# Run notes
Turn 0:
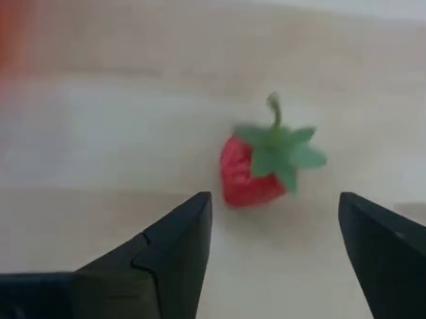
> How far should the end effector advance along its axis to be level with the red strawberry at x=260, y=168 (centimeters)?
roughly 1.3 cm
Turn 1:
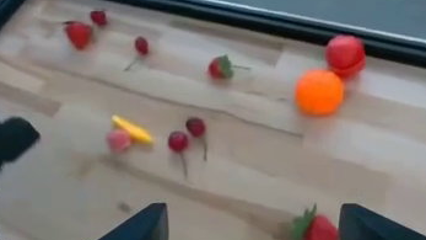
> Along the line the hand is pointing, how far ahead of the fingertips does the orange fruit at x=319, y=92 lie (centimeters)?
roughly 32.3 cm
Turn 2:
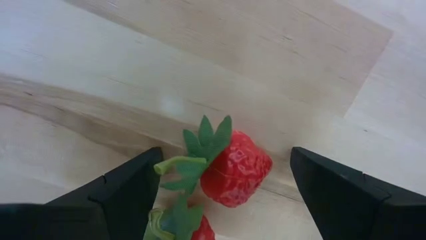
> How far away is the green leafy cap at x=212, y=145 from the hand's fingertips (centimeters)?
roughly 1.8 cm
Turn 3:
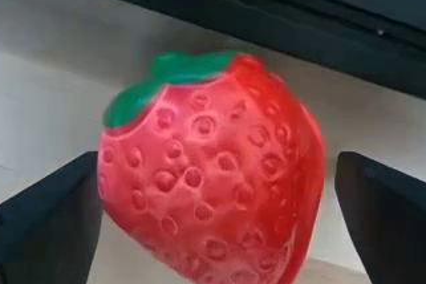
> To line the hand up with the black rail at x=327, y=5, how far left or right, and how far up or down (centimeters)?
right 1.7 cm, then up 4.2 cm
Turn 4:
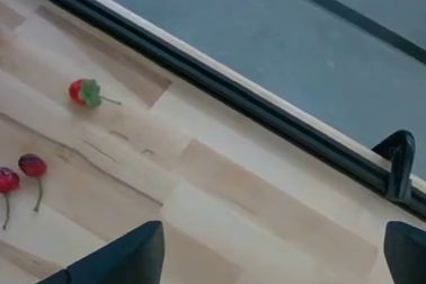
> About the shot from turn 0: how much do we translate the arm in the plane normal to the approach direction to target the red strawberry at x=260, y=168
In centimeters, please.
left 0.8 cm, then up 0.8 cm
